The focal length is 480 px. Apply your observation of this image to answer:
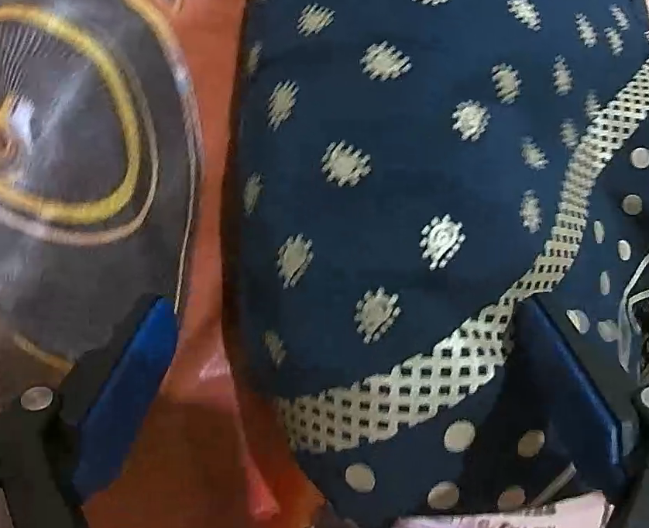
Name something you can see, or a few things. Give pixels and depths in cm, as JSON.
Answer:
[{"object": "printed bedspread", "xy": [50, 137], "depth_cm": 12.0}, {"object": "navy garment", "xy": [423, 137], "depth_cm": 11.2}]

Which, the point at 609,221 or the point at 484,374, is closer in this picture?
the point at 484,374

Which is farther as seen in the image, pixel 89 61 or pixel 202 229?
pixel 202 229

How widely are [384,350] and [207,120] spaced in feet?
0.318

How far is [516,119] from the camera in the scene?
0.397 ft

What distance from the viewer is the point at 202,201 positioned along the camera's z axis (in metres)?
0.155

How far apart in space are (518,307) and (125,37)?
0.141m

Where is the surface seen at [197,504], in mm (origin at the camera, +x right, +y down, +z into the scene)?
(-45, 89, 153)

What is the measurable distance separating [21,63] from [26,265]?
0.062m

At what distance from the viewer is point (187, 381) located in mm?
155

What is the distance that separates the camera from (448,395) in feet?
0.343

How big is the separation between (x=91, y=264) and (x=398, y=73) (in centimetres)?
10.2

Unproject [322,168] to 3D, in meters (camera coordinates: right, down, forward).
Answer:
(-0.001, -0.023, 0.116)

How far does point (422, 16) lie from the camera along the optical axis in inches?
4.59

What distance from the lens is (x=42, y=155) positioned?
0.119 m

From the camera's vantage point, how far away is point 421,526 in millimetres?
176

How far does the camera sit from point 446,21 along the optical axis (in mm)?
117

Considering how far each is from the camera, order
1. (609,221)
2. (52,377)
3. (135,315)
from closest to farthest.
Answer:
(135,315) < (52,377) < (609,221)
